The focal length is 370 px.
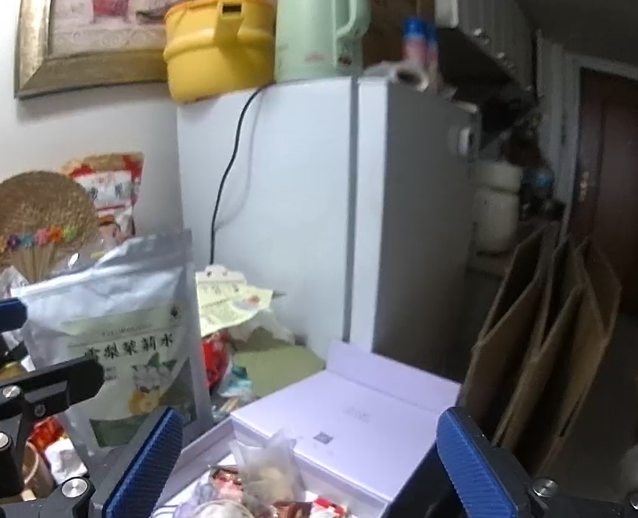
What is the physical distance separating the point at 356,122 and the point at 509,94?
5.838ft

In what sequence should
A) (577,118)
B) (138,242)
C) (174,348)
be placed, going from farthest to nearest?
(577,118), (174,348), (138,242)

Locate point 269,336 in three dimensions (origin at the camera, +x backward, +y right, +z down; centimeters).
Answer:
(-61.5, -8.3, 12.9)

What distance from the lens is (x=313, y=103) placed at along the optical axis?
20.11 inches

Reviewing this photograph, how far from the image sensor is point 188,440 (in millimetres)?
401

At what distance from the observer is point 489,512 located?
0.07m

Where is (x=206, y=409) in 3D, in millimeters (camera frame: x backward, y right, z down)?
(-417, -139, 182)

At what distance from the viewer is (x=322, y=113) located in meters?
0.51

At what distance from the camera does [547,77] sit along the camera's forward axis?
211.0 cm

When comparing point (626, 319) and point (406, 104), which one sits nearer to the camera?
point (406, 104)

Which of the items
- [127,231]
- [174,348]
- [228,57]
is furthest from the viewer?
[127,231]

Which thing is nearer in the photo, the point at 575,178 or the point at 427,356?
the point at 427,356

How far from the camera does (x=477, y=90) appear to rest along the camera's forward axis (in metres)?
1.85

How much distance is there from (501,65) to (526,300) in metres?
1.21

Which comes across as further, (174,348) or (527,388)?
(527,388)

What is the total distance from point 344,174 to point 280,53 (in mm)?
237

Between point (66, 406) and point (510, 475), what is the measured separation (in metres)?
0.15

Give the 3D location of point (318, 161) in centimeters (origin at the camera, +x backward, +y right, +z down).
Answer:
(-53.4, 0.0, -14.3)

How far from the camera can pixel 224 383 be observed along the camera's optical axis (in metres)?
0.49

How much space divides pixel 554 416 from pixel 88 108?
111.7 cm

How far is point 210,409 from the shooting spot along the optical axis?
42.4 centimetres

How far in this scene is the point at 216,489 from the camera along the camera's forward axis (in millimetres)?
311

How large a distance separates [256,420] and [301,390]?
4.37 inches
